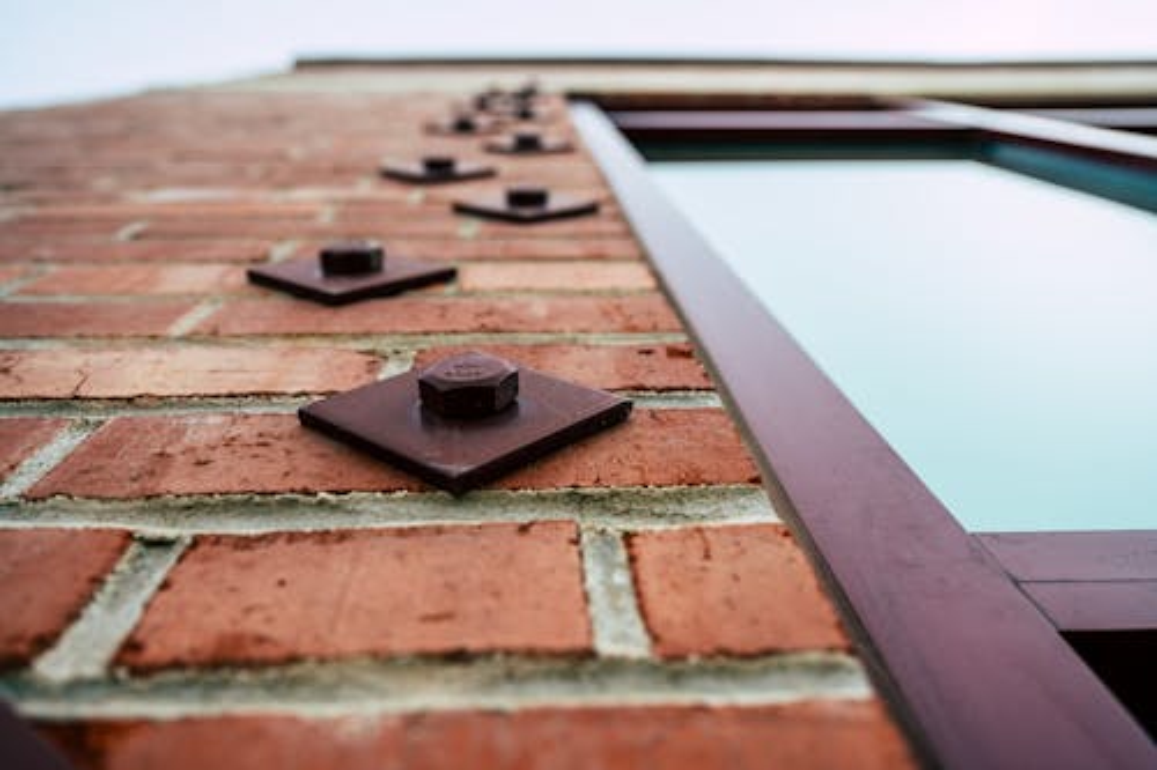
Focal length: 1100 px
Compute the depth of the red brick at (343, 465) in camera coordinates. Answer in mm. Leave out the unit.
308
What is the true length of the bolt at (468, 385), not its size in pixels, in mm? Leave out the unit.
28
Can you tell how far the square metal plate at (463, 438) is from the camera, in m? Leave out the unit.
0.31
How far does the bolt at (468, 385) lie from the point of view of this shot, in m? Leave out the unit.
0.31
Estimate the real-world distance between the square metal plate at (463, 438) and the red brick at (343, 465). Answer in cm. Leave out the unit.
3
